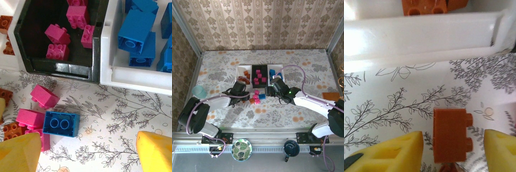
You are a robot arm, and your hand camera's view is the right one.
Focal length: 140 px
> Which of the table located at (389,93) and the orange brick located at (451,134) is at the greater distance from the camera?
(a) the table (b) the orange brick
a
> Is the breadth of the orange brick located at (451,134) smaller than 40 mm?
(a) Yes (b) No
a
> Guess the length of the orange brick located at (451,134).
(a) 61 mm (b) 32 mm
b
